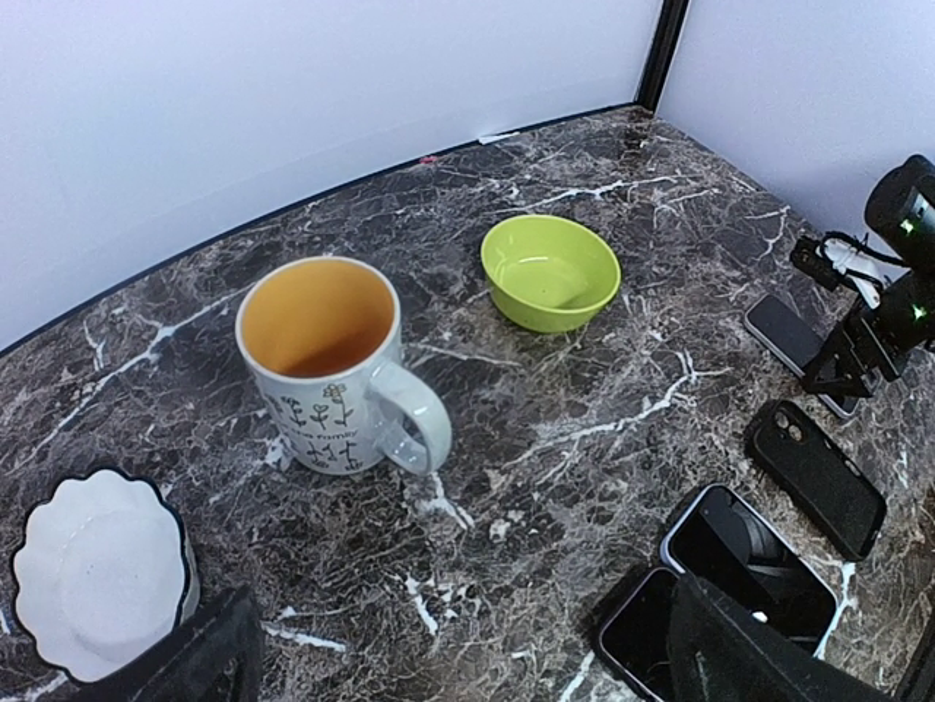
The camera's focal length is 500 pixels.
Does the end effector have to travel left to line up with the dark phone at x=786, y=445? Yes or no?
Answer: No.
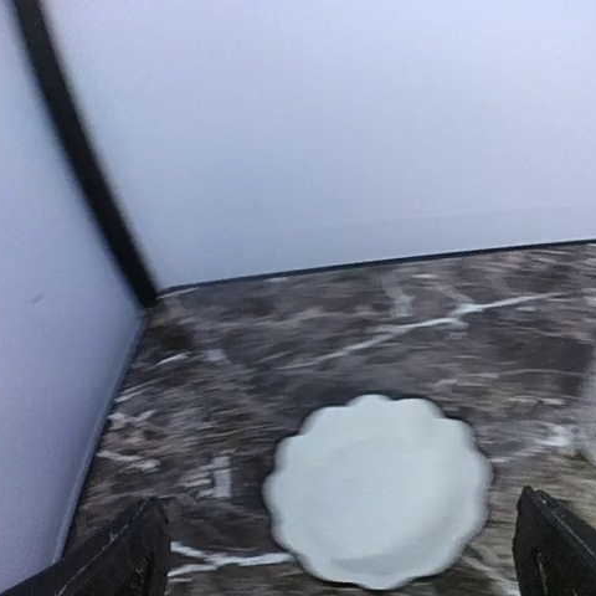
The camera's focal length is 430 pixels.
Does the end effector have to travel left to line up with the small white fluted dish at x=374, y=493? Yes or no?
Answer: No.
